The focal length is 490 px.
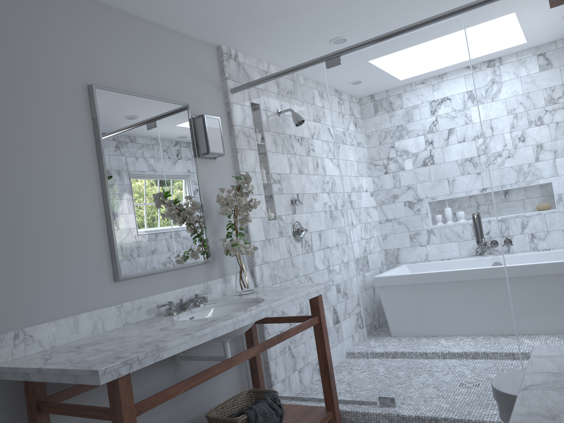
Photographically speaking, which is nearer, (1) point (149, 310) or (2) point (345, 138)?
(1) point (149, 310)

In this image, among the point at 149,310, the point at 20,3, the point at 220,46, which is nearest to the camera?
the point at 20,3

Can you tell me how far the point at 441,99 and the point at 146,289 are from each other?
19.6 ft

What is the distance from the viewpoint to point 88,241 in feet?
7.51

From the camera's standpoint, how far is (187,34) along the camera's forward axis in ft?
10.2

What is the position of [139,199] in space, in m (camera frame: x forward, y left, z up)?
(2.55, 0.75, 0.06)

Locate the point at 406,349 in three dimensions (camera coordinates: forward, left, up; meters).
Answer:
(5.36, -1.36, -1.51)

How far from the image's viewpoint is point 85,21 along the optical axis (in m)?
2.47

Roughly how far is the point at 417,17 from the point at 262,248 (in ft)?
11.4

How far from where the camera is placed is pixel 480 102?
22.7 ft

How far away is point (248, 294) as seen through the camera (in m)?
2.91

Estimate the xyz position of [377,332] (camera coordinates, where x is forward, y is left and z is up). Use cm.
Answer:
(619, -121, -153)

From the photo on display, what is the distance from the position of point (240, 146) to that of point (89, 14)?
444 centimetres

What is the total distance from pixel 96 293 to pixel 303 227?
4.16m

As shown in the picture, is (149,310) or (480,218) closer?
(149,310)

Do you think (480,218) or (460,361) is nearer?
(480,218)

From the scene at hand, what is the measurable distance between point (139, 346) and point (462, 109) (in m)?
6.37

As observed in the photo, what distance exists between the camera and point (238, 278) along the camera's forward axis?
293 centimetres

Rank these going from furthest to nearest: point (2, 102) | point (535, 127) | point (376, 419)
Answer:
point (535, 127)
point (376, 419)
point (2, 102)

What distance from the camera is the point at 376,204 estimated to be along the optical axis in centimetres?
718

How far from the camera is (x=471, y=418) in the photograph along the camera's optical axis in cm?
253

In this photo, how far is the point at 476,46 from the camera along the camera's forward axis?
23.3ft

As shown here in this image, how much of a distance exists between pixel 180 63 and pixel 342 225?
3957mm
